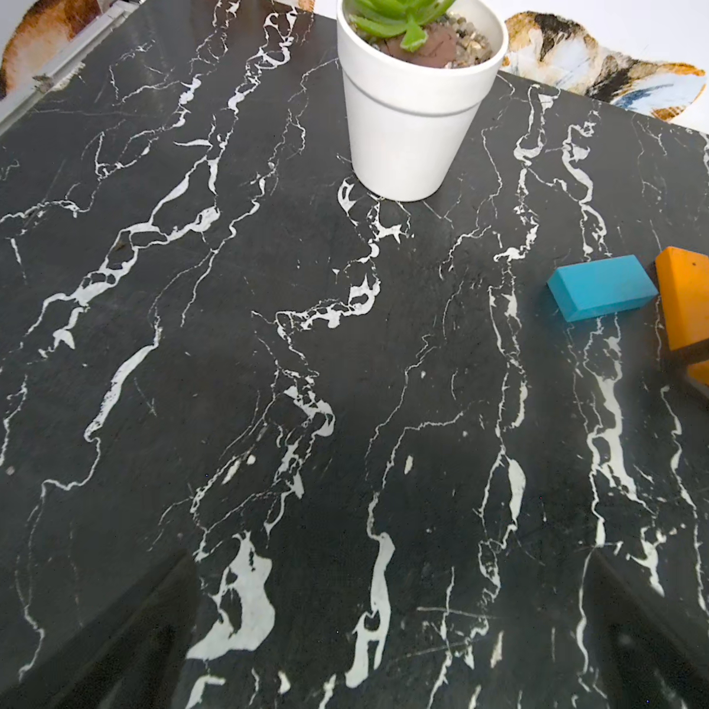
The orange block @ 690,299 lies at roughly 24.5 cm from the camera.
The true width of the teal block @ 603,286 is 3.3 cm.
The depth of the teal block @ 603,286 is 24.2 cm.
